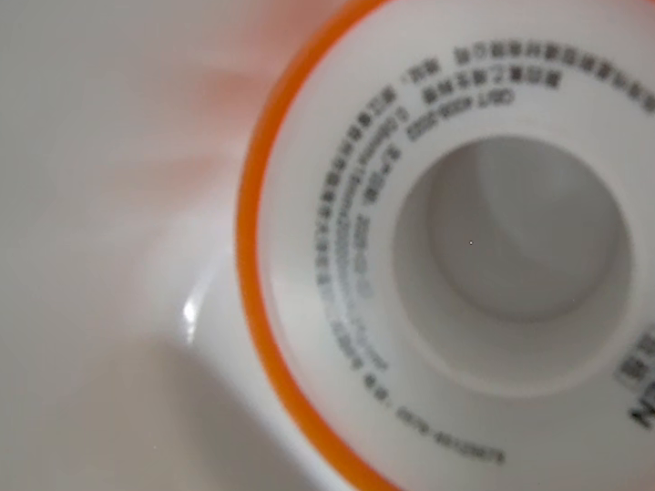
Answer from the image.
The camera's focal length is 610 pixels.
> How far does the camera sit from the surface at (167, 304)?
Maybe 12.5 centimeters.
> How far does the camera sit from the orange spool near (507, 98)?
Maybe 6.3 centimeters.
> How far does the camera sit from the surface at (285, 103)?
Maybe 7.3 centimeters.
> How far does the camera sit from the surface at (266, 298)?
Maybe 7.5 centimeters.
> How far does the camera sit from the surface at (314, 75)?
Maybe 7.1 centimeters.
